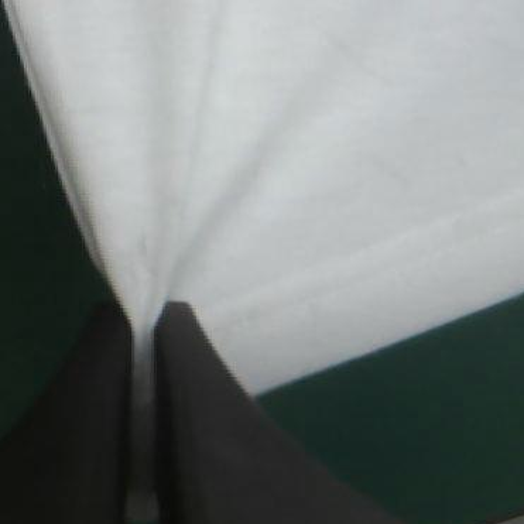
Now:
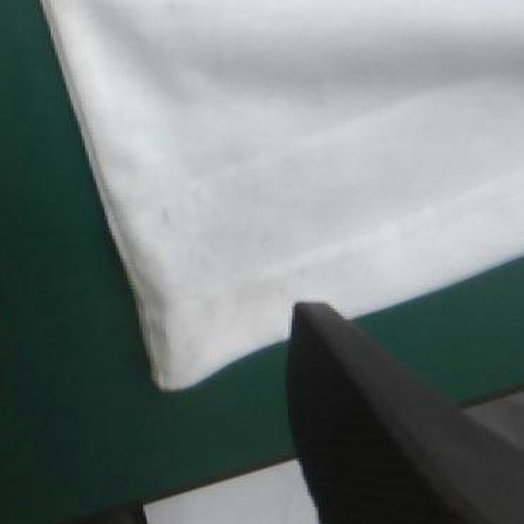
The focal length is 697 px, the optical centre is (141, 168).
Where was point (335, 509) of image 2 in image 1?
on the gripper
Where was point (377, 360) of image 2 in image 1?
on the gripper
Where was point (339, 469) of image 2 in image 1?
on the gripper
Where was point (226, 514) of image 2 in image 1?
out of view
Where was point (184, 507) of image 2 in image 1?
out of view
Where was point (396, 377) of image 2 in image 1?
on the gripper
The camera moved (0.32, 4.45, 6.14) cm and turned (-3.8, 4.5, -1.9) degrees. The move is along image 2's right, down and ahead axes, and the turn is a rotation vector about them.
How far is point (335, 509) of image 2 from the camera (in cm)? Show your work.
Match in image 1: it moves with the camera, so can't triangulate
Estimated depth ≈ 9.8 cm
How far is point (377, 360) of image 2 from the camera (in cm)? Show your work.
Match in image 1: it moves with the camera, so can't triangulate
Estimated depth ≈ 9.5 cm
